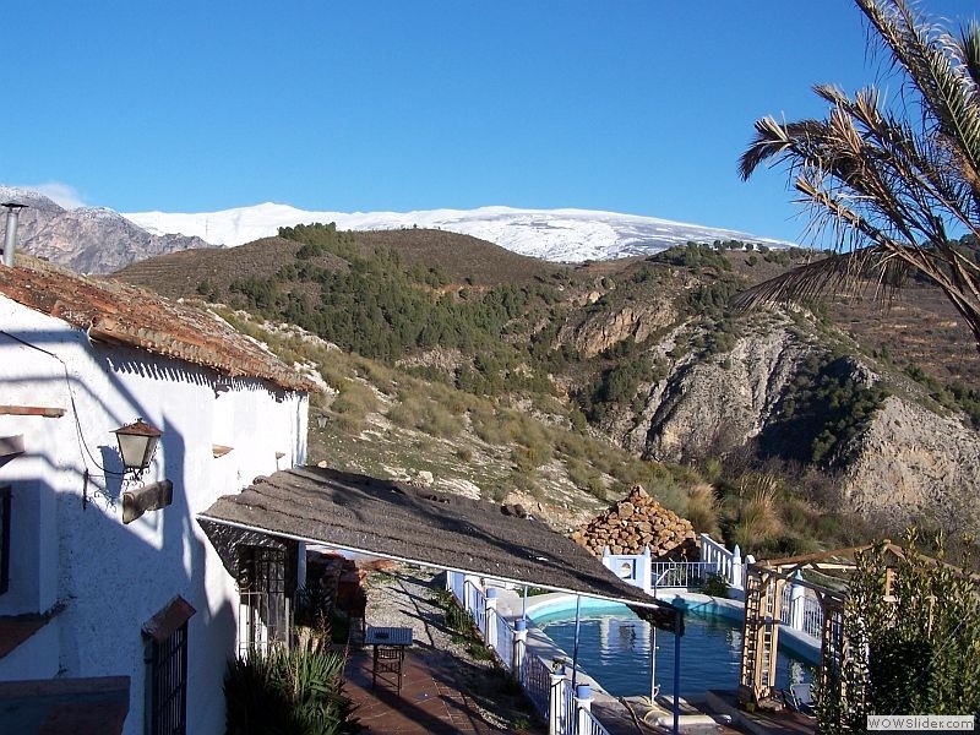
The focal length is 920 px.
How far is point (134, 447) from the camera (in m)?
4.930
